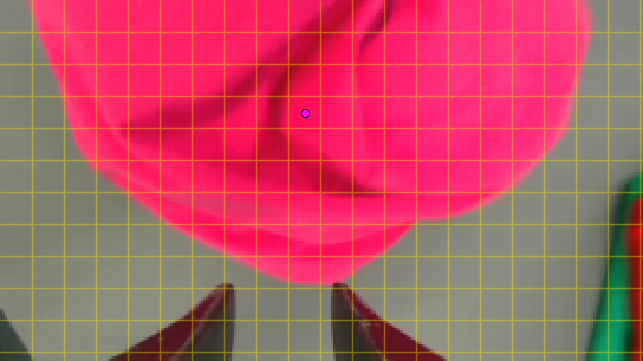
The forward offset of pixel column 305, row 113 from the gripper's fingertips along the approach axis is 12 cm.
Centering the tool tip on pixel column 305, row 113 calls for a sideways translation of 1 cm to the right.
